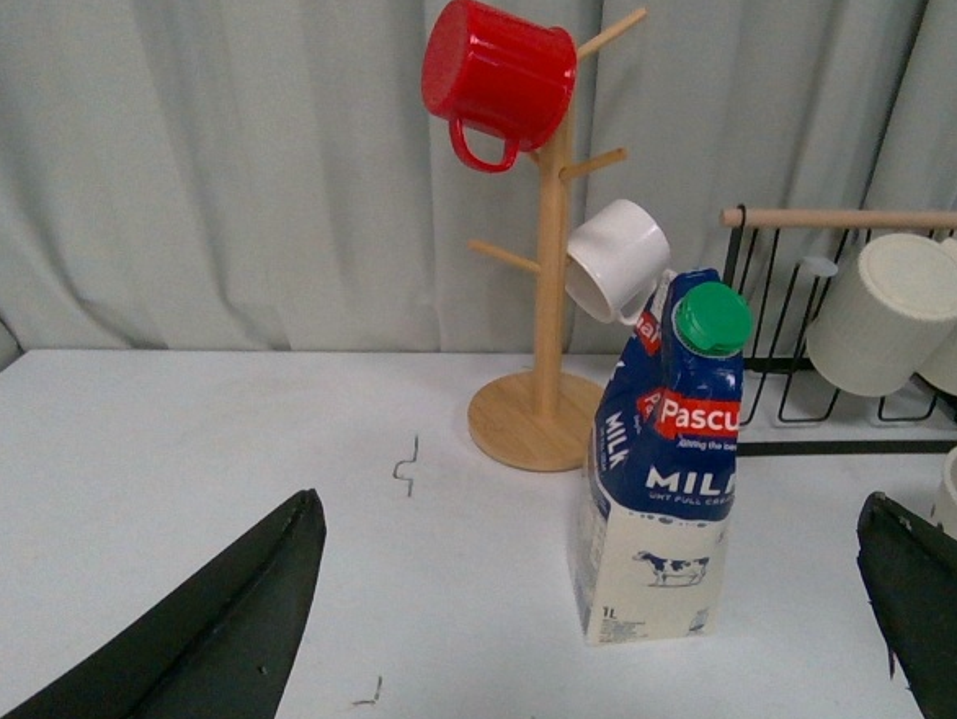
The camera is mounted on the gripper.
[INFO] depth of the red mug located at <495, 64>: 35.1 cm
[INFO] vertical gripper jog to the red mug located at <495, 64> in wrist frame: up 3.2 cm
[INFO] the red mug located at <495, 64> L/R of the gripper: left
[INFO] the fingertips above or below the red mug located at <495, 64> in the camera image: below
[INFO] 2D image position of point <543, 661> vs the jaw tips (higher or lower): lower
